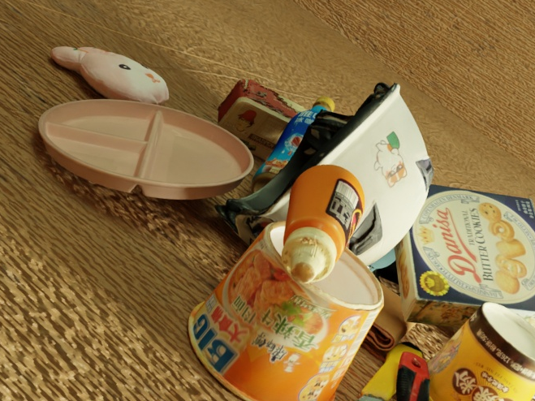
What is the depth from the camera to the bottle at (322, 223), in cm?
60.4
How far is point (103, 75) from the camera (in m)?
0.970
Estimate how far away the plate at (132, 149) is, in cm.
81.6
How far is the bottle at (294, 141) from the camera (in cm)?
102.5
